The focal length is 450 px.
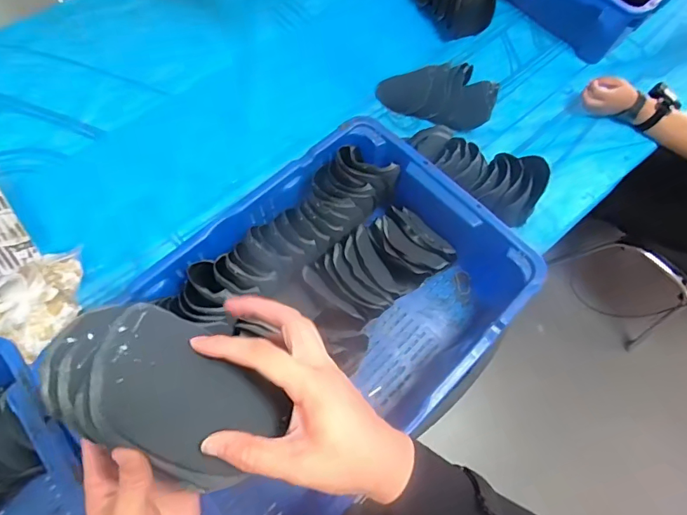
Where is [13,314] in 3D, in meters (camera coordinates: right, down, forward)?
(-0.544, 0.093, 0.741)

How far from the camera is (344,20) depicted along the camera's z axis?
120.2 centimetres

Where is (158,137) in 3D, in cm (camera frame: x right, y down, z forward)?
(-40.7, -26.4, 99.0)

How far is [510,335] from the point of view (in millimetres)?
1952

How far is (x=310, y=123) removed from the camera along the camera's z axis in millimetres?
1081

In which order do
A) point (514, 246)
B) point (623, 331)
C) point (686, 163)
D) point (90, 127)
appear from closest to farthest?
point (514, 246) → point (90, 127) → point (686, 163) → point (623, 331)

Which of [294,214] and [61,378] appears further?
[294,214]

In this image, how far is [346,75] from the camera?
114.7 cm

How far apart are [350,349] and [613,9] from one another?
101.8 centimetres

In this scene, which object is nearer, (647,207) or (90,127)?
(90,127)

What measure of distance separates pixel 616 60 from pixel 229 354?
1.344 meters

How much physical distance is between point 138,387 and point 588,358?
74.03 inches

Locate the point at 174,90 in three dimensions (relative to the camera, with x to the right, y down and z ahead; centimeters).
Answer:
(-38.7, -38.2, 103.2)

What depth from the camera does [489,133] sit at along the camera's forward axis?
108.8cm

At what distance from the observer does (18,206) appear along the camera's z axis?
90.6 centimetres

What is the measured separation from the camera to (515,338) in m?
1.942

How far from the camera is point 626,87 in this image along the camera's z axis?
3.374 feet

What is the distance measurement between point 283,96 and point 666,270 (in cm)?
123.8

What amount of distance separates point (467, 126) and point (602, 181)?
1.084 feet

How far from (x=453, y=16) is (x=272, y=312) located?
106.3cm

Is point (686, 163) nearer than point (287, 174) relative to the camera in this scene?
No

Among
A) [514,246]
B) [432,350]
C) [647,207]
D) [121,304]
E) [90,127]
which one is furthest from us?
[647,207]

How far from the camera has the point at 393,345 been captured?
0.821m
